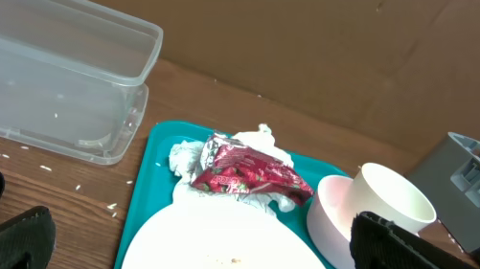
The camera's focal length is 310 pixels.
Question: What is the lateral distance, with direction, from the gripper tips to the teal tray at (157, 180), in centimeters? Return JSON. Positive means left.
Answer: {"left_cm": 5.0}

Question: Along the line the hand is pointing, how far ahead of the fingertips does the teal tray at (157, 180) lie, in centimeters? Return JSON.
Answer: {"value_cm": 19.6}

